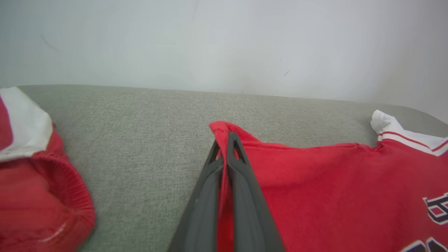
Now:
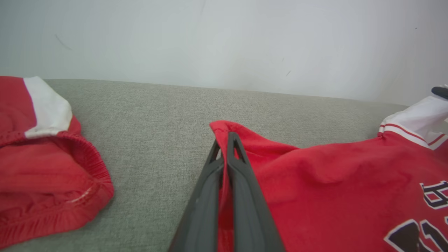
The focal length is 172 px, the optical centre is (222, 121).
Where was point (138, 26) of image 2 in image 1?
[129, 27]
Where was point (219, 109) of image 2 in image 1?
[214, 116]
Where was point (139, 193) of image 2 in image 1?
[124, 220]
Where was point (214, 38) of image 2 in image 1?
[209, 39]
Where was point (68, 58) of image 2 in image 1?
[56, 61]
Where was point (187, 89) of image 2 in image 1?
[180, 94]
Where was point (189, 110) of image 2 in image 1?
[181, 119]
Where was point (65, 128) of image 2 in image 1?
[44, 147]
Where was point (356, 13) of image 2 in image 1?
[355, 13]
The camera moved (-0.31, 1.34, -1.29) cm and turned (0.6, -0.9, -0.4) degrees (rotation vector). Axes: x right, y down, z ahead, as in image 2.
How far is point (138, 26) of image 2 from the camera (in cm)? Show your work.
Match in image 1: (129, 27)
Lens distortion: small
Corrected for the turn = (129, 27) rotated by (-0.6, 0.9, 0.4) degrees = (134, 29)
Parallax in x = 134 − 138 = -4 px, too small to triangulate
Depth ≈ 36.2 cm
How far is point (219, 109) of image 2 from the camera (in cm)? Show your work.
Match in image 1: (214, 116)
Lens distortion: small
Corrected for the turn = (214, 116) rotated by (-0.6, 0.9, 0.4) degrees = (217, 118)
Parallax in y = 118 − 109 = 9 px, too small to triangulate
Depth ≈ 24.5 cm
